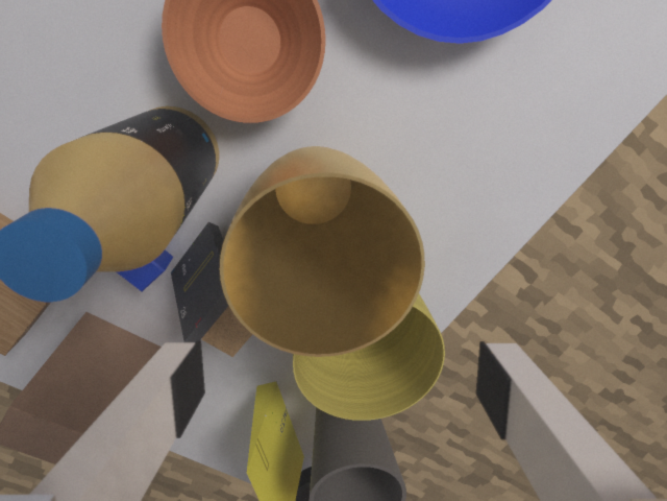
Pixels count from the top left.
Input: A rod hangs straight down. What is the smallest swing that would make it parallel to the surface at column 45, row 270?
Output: around 90°
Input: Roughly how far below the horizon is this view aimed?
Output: around 65°
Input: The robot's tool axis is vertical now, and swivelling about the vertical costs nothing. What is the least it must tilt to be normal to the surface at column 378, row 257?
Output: around 84°
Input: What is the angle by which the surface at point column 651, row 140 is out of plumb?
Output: around 90°
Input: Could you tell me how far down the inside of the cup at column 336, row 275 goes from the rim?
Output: around 13.5 centimeters
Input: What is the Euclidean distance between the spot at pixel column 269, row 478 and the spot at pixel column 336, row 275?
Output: around 19.0 centimeters
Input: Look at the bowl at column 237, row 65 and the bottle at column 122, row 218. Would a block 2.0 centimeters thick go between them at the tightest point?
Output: no
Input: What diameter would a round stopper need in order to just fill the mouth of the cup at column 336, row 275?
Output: around 9.0 centimeters
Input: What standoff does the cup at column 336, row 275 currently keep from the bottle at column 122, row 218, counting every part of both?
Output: around 2.4 centimeters
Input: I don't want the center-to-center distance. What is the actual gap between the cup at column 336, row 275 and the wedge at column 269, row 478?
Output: around 14.8 centimeters
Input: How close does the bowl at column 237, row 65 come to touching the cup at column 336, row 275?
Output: around 2.2 centimeters
